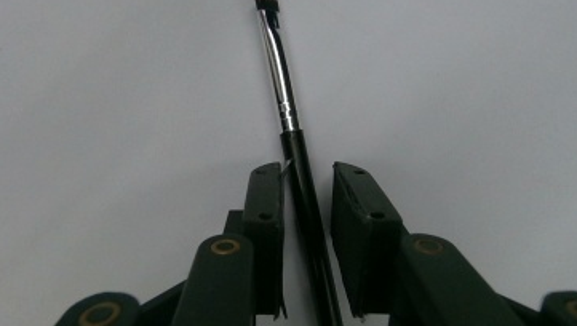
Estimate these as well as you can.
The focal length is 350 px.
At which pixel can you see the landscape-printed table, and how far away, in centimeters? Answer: Landscape-printed table not found.
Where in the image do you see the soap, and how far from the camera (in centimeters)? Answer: Not found.
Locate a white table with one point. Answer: 53,101
